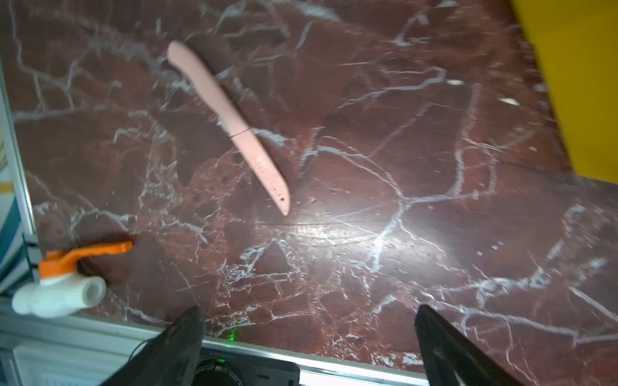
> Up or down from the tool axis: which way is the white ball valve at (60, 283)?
Go down.
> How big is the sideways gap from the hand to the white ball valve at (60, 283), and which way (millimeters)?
That's 264 millimeters left.
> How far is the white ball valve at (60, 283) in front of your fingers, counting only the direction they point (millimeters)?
Still 102 millimeters.
